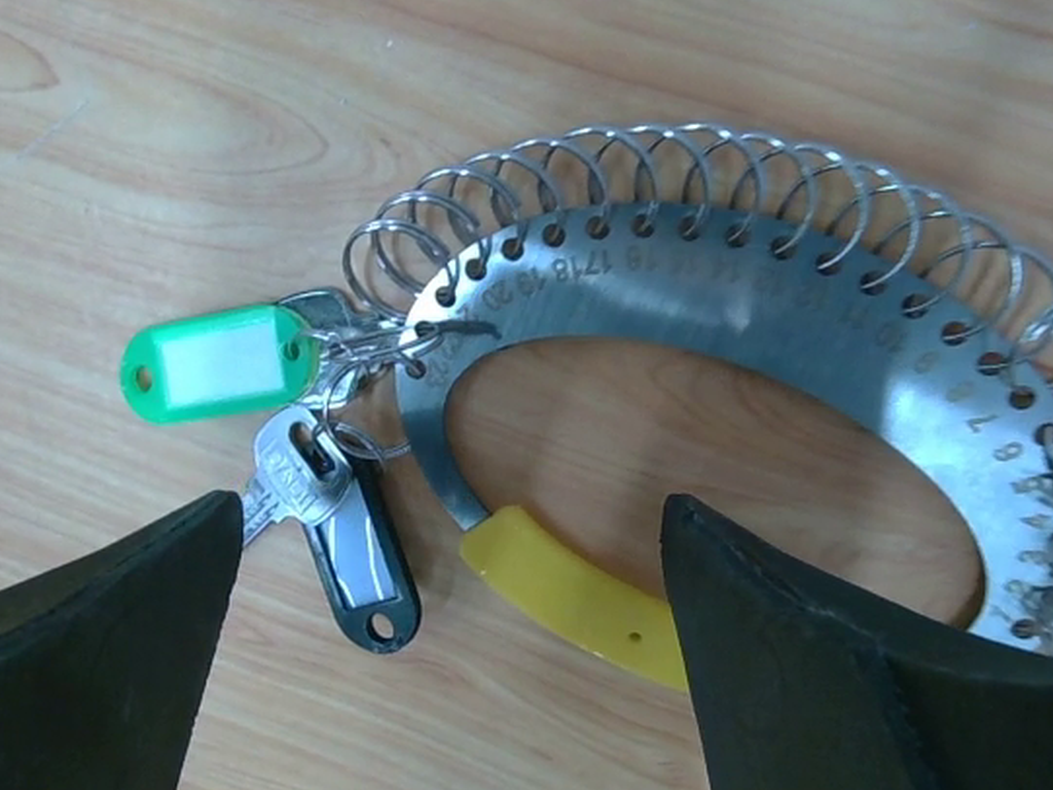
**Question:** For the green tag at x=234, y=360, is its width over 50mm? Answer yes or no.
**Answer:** No.

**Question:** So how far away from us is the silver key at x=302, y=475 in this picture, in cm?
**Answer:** 16.5cm.

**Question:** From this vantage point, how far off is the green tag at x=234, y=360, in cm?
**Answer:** 16.0cm.

